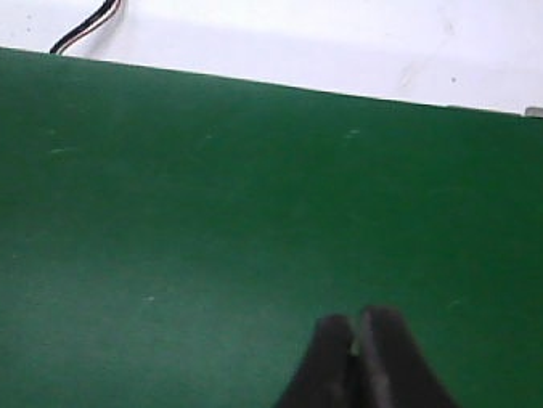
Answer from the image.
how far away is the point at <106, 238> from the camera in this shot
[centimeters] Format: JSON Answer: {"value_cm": 31.1}
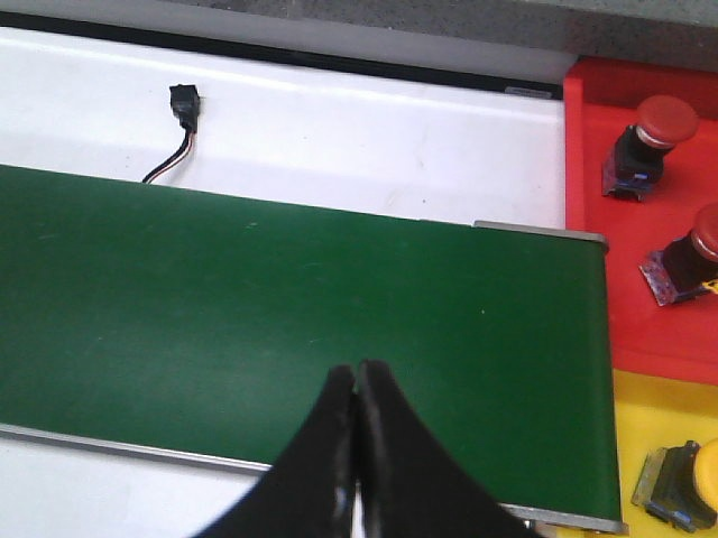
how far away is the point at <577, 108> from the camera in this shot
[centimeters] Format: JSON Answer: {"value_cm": 42.0}
